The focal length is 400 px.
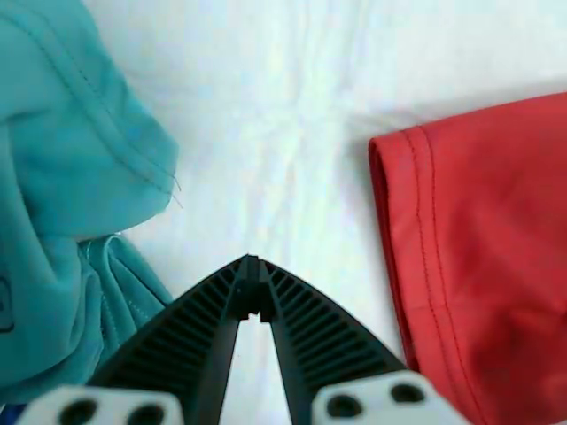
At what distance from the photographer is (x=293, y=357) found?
0.290 feet

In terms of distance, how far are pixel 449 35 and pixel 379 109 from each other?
0.116 ft

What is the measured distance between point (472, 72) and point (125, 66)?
132 millimetres

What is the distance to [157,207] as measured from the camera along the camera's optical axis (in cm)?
15.3

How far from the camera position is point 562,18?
0.478ft

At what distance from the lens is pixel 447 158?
156mm

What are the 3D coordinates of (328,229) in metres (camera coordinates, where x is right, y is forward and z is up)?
(0.018, 0.170, -0.007)

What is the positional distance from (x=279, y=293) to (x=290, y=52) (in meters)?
0.09

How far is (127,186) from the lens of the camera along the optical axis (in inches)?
5.52

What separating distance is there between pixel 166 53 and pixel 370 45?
7.7 centimetres

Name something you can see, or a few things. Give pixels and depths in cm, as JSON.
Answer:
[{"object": "teal shirt", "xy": [62, 176], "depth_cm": 13.0}]

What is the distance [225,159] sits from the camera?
16.3 centimetres

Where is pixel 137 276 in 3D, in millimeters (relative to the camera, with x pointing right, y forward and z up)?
(-64, 174, -28)

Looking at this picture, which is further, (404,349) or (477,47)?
(404,349)

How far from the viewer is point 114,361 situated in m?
0.09

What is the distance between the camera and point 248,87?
0.15 m
